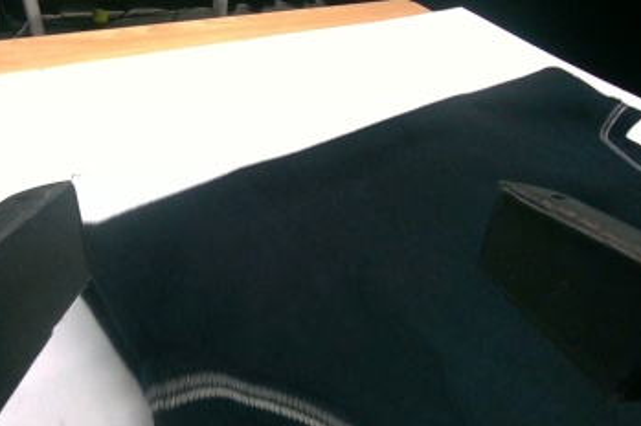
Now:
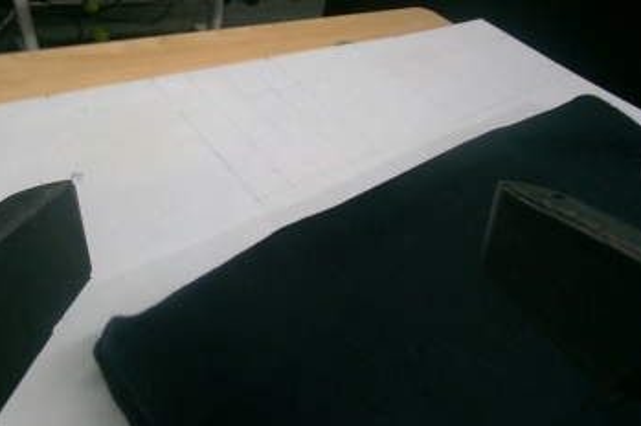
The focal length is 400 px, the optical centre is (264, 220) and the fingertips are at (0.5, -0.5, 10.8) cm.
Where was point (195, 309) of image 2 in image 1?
[156, 225]
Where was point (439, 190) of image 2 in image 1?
[395, 143]
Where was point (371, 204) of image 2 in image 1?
[326, 153]
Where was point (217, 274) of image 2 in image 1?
[179, 199]
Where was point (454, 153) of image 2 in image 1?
[413, 114]
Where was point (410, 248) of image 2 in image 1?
[361, 191]
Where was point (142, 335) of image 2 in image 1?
[111, 248]
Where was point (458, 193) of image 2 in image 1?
[413, 147]
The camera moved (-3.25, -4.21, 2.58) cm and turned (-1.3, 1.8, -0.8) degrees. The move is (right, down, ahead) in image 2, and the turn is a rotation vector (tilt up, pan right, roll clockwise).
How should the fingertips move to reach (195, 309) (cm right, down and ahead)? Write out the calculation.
Match in image 1: (156, 225)
Lens distortion: small
Without the rotation = (156, 225) rotated by (1.3, -1.8, 0.8) degrees = (142, 214)
Disparity in y = 214 - 309 = -95 px
Pixels from centre = 214 - 220 = -6 px
Depth = (focal length * move down - pixels from centre * move ahead) / disparity = (400 * (-4.21) - (-6) * 2.58) / (-95) = (-1684 - (-15.48)) / (-95) = -1668.52 / (-95) = 17.6 cm
Right of the camera = (x - centre x) * depth / focal length = (195 - 264) * 17.6 / 400 = -3.0 cm
Down from the camera = (y - centre y) * depth / focal length = (309 - 220) * 17.6 / 400 = 3.9 cm
Offset = (right, down, depth) - fingertips = (-3.0, 3.9, 17.6) - (0.5, -0.5, 10.8) = (-3.5, 4.4, 6.8) cm
If I closed now, would that point be between the fingertips? no
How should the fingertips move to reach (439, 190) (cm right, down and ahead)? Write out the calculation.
Match in image 1: (395, 143)
Lens distortion: small
Without the rotation = (395, 143) rotated by (1.3, -1.8, 0.8) degrees = (383, 136)
Disparity in x = 383 - 439 = -56 px
Pixels from centre = 383 - 264 = 119 px
Depth = (focal length * move right - pixels from centre * move ahead) / disparity = (400 * (-3.25) - 119 * 2.58) / (-56) = (-1300 - 307.02) / (-56) = -1607.02 / (-56) = 28.7 cm
Right of the camera = (x - centre x) * depth / focal length = (439 - 264) * 28.7 / 400 = 12.6 cm
Down from the camera = (y - centre y) * depth / focal length = (190 - 220) * 28.7 / 400 = -2.2 cm
Offset = (right, down, depth) - fingertips = (12.6, -2.2, 28.7) - (0.5, -0.5, 10.8) = (12.1, -1.7, 17.9) cm
If I closed now, would that point be between the fingertips? no
